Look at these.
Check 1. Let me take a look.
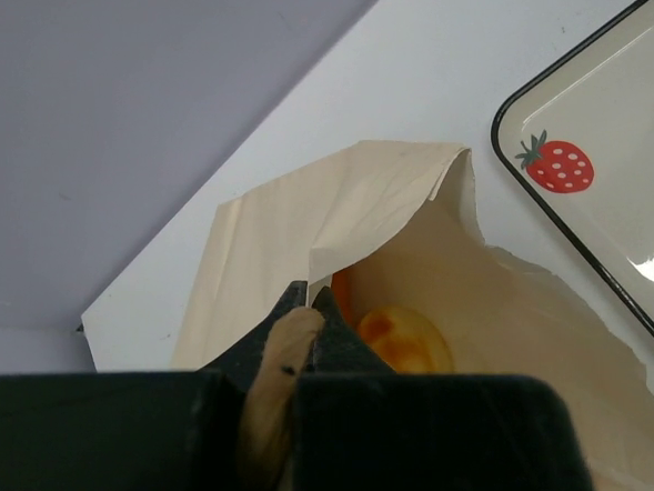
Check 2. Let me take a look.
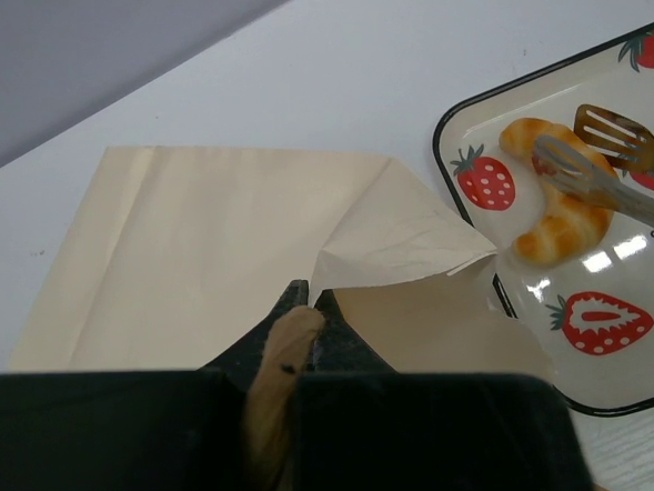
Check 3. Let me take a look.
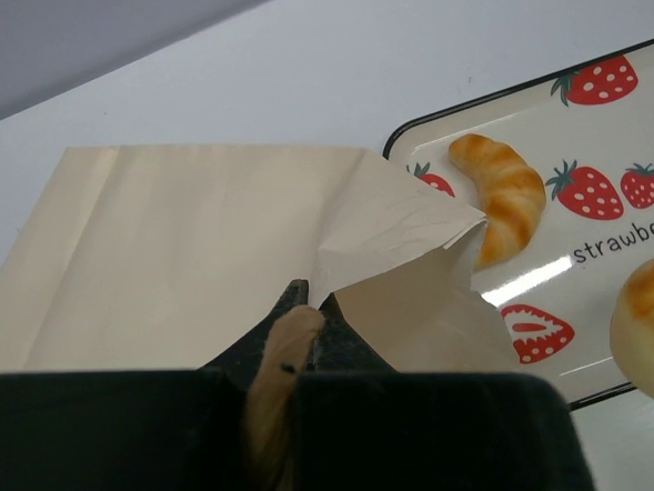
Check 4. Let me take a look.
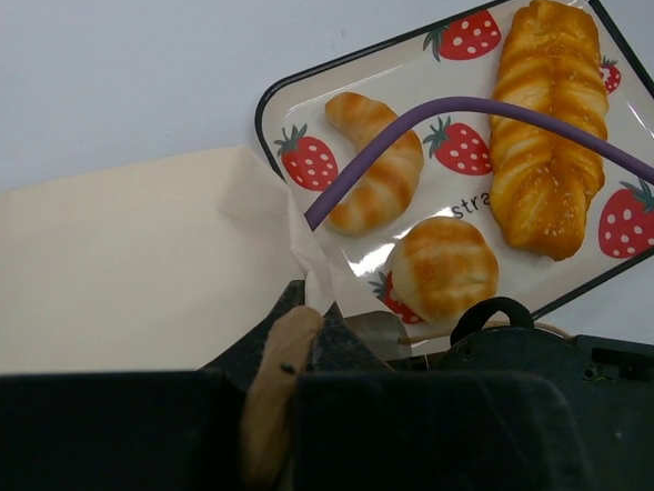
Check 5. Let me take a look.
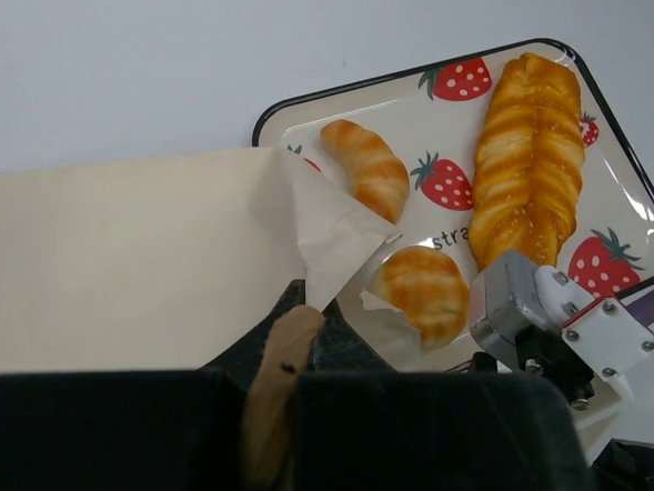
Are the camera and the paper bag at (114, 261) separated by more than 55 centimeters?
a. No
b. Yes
a
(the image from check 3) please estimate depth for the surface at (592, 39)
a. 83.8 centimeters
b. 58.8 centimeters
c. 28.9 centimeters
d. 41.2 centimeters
d
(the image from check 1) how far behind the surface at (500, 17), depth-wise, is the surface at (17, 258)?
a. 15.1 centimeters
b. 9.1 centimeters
b
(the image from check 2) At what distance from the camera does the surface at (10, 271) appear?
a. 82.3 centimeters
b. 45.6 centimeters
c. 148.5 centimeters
b
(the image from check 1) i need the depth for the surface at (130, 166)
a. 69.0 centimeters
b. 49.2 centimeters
b
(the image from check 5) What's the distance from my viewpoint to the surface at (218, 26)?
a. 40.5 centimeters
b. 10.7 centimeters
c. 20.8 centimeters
a
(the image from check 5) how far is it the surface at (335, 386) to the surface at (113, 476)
1.7 centimeters
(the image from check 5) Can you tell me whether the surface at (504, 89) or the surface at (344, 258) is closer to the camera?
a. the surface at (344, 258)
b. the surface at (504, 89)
a
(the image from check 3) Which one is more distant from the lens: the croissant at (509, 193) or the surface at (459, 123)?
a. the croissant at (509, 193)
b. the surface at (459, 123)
b
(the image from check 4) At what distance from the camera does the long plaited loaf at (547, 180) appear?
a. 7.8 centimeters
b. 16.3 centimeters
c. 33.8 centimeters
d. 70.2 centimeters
c
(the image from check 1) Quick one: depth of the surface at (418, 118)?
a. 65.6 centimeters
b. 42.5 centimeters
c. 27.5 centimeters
b
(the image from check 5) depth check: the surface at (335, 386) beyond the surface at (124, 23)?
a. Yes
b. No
b
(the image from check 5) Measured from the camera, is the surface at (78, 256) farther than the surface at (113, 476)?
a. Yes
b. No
a
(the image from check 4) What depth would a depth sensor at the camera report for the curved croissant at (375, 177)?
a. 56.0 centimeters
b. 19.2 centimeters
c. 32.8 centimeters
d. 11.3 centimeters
c
